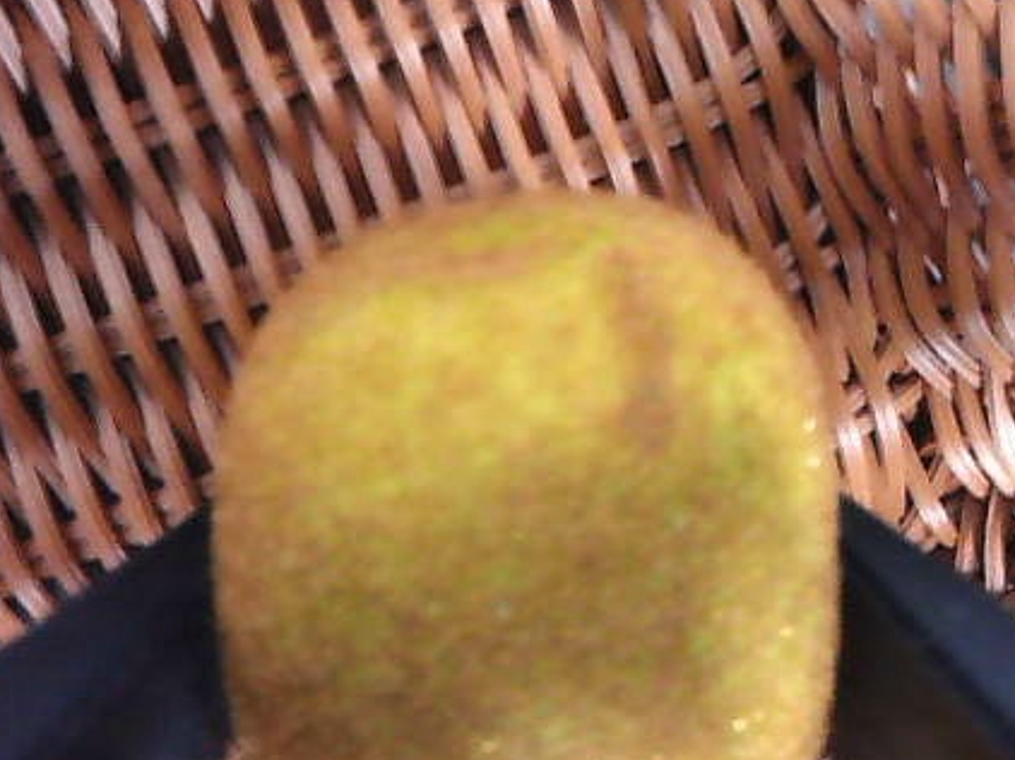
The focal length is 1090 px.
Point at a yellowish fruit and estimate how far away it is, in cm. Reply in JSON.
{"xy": [523, 503], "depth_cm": 7.8}
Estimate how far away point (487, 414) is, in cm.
7.9
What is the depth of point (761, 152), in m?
0.129
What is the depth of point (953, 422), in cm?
13.3
